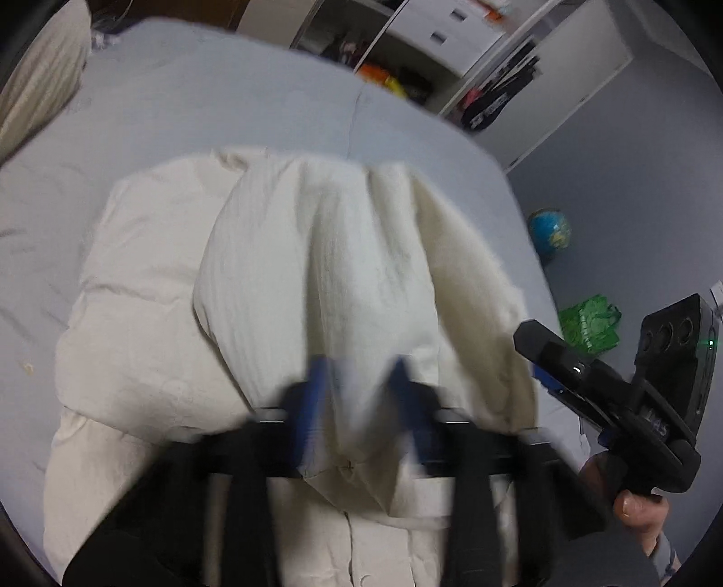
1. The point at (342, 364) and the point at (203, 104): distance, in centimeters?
approx 47.3 centimeters
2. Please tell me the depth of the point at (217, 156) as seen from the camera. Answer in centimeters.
Its depth is about 23.4 centimeters.
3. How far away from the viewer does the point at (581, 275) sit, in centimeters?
Close to 136.3 centimeters.
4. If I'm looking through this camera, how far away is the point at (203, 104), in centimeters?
About 32.1 centimeters.
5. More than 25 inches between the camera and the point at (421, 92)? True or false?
true
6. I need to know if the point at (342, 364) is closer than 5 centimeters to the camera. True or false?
false
